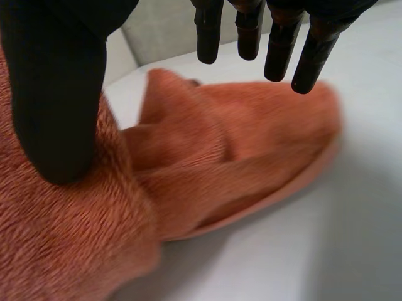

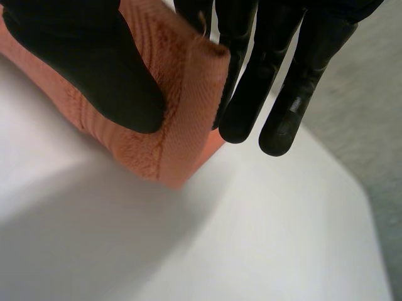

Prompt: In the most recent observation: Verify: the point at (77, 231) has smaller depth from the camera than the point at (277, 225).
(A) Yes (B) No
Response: (A) Yes

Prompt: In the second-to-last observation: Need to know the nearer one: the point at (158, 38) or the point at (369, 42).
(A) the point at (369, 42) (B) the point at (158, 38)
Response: (A) the point at (369, 42)

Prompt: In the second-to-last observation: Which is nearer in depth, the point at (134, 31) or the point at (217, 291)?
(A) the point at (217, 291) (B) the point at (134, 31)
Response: (A) the point at (217, 291)

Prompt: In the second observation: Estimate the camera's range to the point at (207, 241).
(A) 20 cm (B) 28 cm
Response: (A) 20 cm

